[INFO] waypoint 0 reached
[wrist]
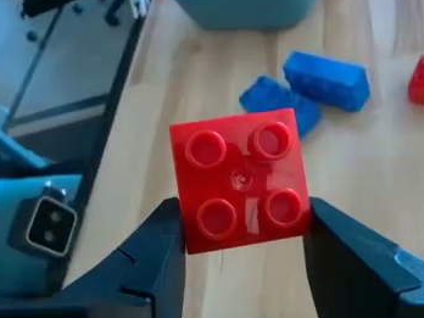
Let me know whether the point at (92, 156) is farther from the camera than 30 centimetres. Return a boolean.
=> True
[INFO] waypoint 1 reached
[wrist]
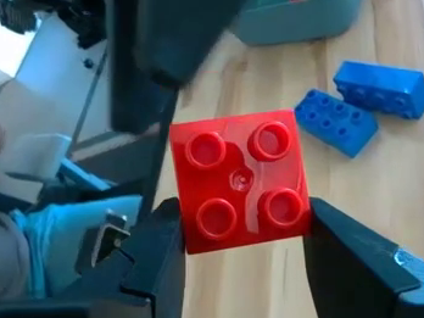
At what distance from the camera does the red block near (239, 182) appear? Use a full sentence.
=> The z-distance from the camera to the red block near (239, 182) is 9 centimetres.
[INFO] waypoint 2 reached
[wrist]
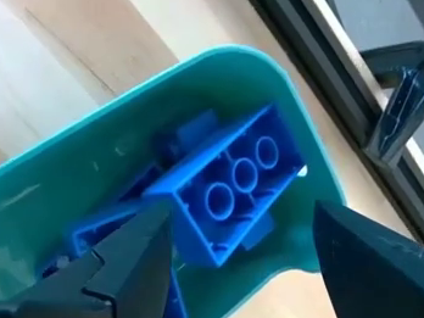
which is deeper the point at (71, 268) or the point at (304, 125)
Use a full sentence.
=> When the point at (71, 268) and the point at (304, 125) are compared by camera distance, the farther is the point at (304, 125).
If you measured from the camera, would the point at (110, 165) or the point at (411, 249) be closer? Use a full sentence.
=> Looking at the point at (110, 165) and the point at (411, 249), what sits nearer the lens is the point at (411, 249).
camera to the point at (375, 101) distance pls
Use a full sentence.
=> The picture puts the point at (375, 101) at a depth of 23 centimetres.
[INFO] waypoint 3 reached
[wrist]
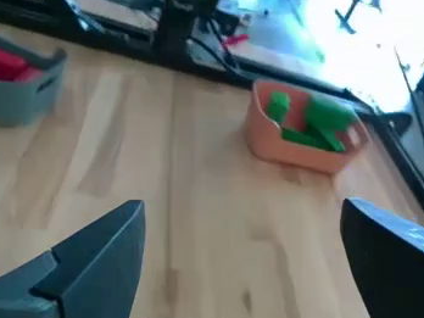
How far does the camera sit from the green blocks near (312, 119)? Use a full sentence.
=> Seen from the camera, the green blocks near (312, 119) lie at a depth of 53 centimetres.
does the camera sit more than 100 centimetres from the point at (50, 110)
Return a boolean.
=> False
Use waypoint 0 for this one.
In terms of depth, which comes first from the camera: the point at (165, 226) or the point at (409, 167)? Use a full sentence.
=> Of the point at (165, 226) and the point at (409, 167), nearest the camera position is the point at (165, 226).
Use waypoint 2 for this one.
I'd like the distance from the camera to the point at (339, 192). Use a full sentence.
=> The depth of the point at (339, 192) is 17 centimetres.
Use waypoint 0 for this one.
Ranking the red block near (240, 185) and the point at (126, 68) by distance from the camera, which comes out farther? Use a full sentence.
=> Comparing how far the red block near (240, 185) and the point at (126, 68) are from the camera, the farther is the point at (126, 68).
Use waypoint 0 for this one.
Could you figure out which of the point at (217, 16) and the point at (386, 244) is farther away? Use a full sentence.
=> Of the point at (217, 16) and the point at (386, 244), the one with the larger depth is the point at (217, 16).
